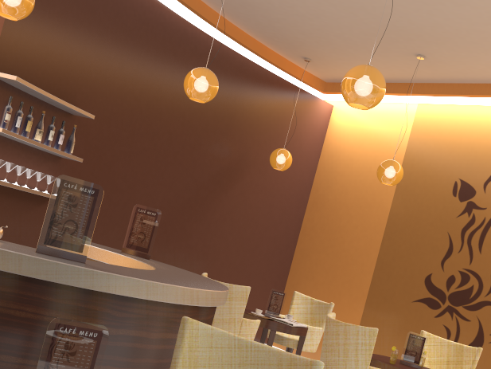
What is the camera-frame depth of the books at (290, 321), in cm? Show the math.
Edges: (269, 317), (307, 326)
Actual span across the view ≈ 45.2 cm
Apparent span = √((307 − 269)² + (326 − 317)²) = 39 px
Focal length ≈ 710 px
Distance = focal length × actual span / apparent span = 710 × 45.2 / 39 = 822.9 cm
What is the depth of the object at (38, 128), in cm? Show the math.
Edges: (44, 111), (37, 141)
Actual span across the view ≈ 28.9 cm
Apparent span = √((44 − 37)² + (141 − 111)²) = 31 px
Distance = focal length × actual span / apparent span = 710 × 28.9 / 31 = 661.9 cm
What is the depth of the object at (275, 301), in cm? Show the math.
Edges: (277, 291), (271, 317)
Actual span across the view ≈ 31.8 cm
Apparent span = √((277 − 271)² + (317 − 291)²) = 27 px
Distance = focal length × actual span / apparent span = 710 × 31.8 / 27 = 836.2 cm
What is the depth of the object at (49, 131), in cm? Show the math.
Edges: (54, 117), (46, 145)
Actual span across the view ≈ 27.7 cm
Apparent span = √((54 − 46)² + (145 − 117)²) = 29 px
Distance = focal length × actual span / apparent span = 710 × 27.7 / 29 = 678.2 cm
